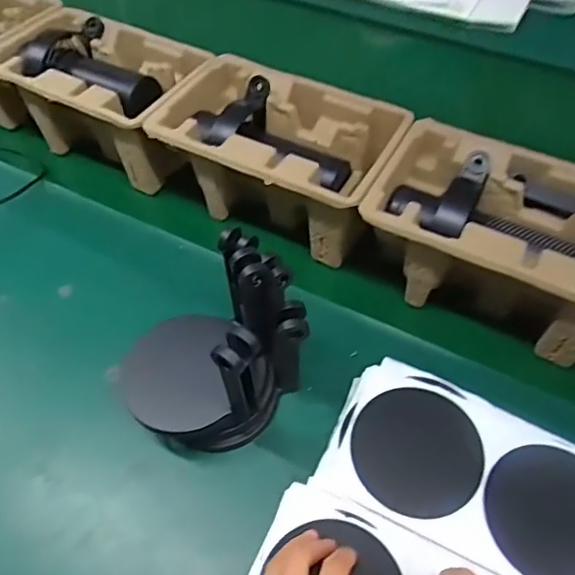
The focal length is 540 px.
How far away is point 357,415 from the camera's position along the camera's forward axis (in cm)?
41.0

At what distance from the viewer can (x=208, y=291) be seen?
49.9cm

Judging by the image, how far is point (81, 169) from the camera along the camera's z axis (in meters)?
0.63

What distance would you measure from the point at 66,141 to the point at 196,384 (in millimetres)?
383

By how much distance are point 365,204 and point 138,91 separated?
0.929 feet

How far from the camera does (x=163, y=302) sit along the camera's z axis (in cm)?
49.9

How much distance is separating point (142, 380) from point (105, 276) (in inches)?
5.91

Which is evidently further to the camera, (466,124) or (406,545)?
(466,124)

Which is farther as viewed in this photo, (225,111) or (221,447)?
(225,111)

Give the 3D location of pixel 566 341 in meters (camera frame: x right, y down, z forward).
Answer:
(0.229, 0.044, 0.438)

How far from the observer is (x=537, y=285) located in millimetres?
397

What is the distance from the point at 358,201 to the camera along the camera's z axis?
0.44 metres

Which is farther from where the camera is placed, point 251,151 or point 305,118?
point 305,118

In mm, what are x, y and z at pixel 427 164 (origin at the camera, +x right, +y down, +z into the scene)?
(134, -117, 511)

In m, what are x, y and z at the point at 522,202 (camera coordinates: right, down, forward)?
(0.206, -0.075, 0.469)

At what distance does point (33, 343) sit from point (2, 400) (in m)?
0.06

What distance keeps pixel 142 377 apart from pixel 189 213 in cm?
24.6

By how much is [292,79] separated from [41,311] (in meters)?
0.34

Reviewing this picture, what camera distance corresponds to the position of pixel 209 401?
1.332ft

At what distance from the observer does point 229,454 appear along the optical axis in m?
0.43

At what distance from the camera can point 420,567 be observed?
353 millimetres

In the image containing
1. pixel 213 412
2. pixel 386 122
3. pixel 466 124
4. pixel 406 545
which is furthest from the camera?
pixel 466 124

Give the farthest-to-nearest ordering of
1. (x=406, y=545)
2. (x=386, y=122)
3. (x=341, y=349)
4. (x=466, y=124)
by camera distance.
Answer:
1. (x=466, y=124)
2. (x=386, y=122)
3. (x=341, y=349)
4. (x=406, y=545)
